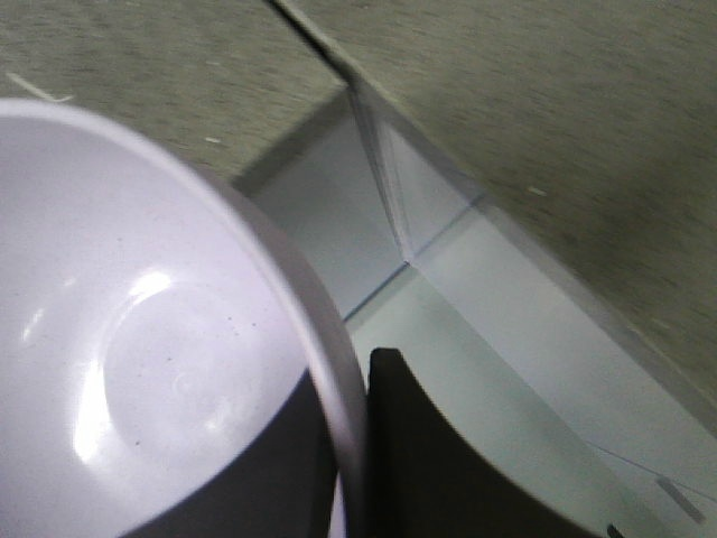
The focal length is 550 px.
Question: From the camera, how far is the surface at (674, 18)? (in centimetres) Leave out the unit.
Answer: 34.5

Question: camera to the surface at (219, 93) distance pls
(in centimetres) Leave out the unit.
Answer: 37.7

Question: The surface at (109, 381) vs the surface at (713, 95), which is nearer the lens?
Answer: surface at (109, 381)

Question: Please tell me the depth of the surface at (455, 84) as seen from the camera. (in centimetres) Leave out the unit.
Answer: 34.9

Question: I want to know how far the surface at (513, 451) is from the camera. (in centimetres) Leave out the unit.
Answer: 113.5

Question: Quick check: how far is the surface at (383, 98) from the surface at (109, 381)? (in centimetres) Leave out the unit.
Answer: 25.8

